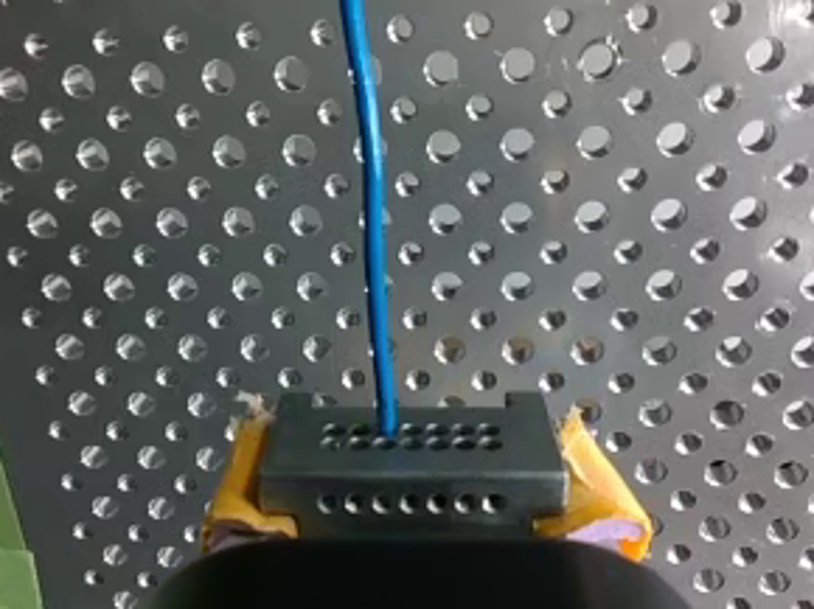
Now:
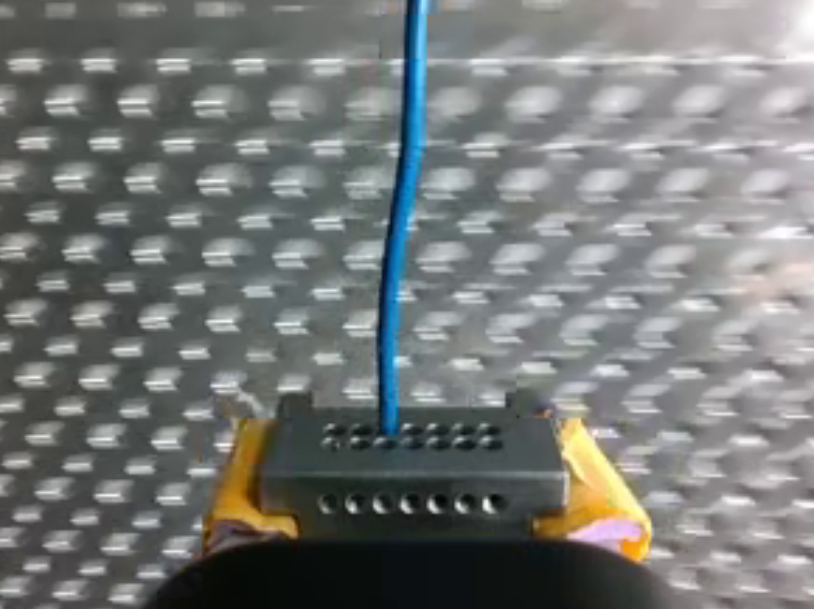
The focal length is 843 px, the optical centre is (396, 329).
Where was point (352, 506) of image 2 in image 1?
moved
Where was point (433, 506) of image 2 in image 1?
moved
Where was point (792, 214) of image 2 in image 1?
out of view
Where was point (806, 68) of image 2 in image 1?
out of view
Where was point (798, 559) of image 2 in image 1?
out of view
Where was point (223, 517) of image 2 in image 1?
on the gripper
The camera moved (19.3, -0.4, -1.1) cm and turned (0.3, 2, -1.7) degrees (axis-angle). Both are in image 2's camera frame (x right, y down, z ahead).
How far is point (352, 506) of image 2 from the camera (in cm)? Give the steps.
In image 1: it moved, so can't triangulate
Depth by eye ≈ 11.2 cm
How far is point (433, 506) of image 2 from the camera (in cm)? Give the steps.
In image 1: it moved, so can't triangulate
Depth by eye ≈ 11.2 cm
